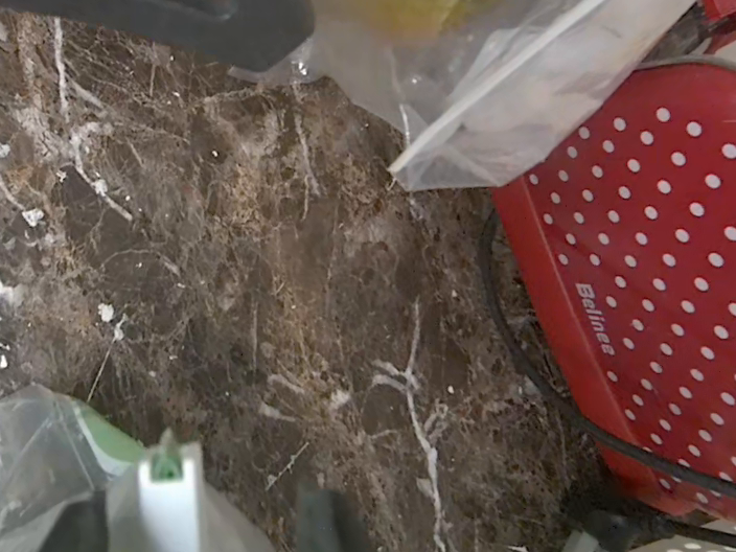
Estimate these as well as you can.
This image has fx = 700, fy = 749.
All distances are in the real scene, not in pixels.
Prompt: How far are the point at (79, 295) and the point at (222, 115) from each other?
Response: 127 mm

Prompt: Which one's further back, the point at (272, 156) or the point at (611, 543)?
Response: The point at (611, 543)

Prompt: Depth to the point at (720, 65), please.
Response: 360 mm

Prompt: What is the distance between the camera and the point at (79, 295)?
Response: 364 mm

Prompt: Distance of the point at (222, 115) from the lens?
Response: 403 mm

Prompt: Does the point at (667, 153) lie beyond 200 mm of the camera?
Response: Yes

